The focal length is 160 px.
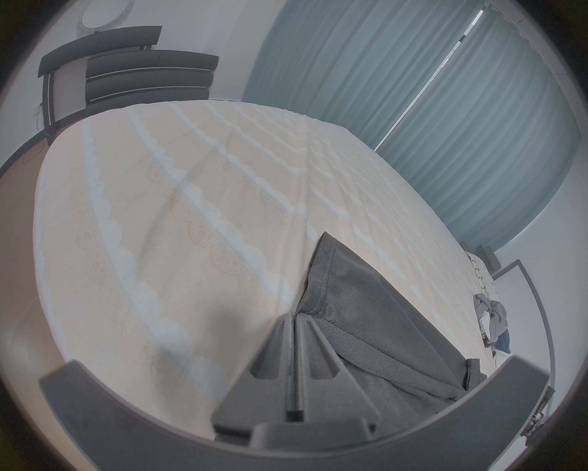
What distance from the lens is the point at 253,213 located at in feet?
0.48

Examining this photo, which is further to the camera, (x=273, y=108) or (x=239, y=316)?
(x=273, y=108)

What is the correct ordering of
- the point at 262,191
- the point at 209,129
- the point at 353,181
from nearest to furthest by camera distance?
the point at 262,191, the point at 209,129, the point at 353,181

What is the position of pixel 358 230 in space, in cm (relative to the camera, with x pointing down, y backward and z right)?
(-0.8, -21.7, 9.4)

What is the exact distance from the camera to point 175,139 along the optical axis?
156 mm

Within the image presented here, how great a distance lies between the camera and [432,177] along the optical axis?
1.06 m

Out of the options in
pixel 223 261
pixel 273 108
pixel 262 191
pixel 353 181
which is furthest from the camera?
pixel 273 108

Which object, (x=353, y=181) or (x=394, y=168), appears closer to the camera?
(x=353, y=181)

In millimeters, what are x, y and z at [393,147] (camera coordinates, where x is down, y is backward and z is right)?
(-756, -1122, 870)

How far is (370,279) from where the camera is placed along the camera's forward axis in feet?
0.50

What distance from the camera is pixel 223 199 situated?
0.14 meters

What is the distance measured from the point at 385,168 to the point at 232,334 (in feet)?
3.14

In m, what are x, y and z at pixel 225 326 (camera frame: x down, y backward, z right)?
(0.054, -0.083, -0.040)

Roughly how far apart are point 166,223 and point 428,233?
0.66 metres

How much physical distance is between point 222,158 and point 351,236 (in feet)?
0.62

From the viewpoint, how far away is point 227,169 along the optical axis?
167 mm

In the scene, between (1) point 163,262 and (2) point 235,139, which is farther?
(2) point 235,139

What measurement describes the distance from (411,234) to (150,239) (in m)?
0.45

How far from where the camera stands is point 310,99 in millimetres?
1227

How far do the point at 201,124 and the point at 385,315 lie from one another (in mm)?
362

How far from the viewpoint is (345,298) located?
0.425ft

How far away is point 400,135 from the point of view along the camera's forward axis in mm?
1037

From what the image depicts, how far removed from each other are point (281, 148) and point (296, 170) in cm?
6.6
